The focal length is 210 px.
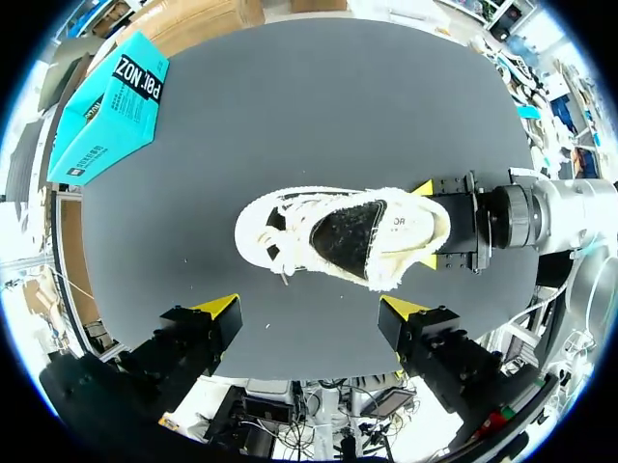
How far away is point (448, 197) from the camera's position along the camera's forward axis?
0.841ft

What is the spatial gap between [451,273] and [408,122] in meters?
0.243

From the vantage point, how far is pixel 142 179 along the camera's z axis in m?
0.271

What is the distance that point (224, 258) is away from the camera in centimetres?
26.9

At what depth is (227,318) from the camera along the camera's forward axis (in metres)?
0.099

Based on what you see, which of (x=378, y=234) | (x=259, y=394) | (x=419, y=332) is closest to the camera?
(x=419, y=332)

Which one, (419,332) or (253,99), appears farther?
(253,99)

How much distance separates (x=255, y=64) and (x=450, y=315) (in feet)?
1.336

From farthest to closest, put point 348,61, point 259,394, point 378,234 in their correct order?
1. point 259,394
2. point 348,61
3. point 378,234

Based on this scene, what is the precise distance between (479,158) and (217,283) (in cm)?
47.9

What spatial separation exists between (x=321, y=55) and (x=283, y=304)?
0.405 m

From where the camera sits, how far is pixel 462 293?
0.856ft

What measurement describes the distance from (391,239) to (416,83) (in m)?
0.279

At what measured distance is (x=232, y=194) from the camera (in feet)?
0.875

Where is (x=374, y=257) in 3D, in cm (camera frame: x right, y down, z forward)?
(4.4, 2.1, 13.5)

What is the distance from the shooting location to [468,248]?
25.8cm

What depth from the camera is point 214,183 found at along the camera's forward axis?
0.876 ft

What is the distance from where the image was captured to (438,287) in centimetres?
26.2

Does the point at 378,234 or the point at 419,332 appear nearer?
the point at 419,332

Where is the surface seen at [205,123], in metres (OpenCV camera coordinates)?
(-0.170, -0.165, 0.266)

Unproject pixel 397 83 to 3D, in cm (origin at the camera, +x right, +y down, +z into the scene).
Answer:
(14.3, -23.8, 25.5)

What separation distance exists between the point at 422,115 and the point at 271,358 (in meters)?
0.457

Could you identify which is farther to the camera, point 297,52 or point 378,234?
point 297,52
